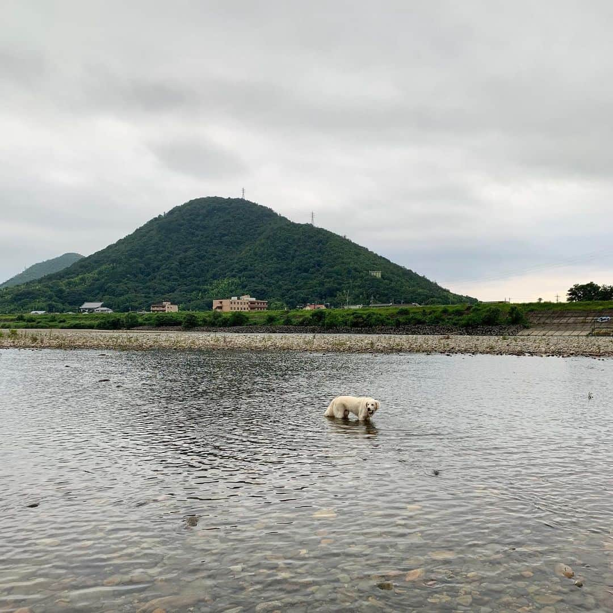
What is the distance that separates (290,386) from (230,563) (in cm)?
2159

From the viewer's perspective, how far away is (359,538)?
8242mm

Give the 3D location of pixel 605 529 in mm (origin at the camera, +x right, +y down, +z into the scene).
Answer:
(5288, 3945, 8594)

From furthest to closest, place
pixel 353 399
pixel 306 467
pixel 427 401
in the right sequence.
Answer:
1. pixel 427 401
2. pixel 353 399
3. pixel 306 467

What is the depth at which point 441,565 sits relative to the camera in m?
7.33

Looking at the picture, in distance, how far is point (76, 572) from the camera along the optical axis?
23.3 feet

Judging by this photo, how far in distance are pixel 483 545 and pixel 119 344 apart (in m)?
75.4

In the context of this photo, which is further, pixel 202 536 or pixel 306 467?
pixel 306 467

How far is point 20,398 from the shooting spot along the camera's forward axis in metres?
24.1

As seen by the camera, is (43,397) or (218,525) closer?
(218,525)

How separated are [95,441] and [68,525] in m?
6.57

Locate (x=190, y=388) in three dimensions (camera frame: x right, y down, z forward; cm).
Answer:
(-662, 470, 2791)

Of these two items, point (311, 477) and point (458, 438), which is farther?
point (458, 438)

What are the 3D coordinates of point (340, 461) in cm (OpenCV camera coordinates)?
(91, 411, 1293)

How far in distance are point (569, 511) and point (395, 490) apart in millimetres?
3350

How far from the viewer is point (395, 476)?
1155cm

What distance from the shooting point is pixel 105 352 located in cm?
6350

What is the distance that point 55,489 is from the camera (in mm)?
10633

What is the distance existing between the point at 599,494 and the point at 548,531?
268cm

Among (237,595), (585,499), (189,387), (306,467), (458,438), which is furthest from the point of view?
(189,387)

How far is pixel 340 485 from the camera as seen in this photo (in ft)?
35.9

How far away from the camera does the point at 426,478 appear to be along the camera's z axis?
1139 centimetres

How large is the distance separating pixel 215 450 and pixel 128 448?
262cm
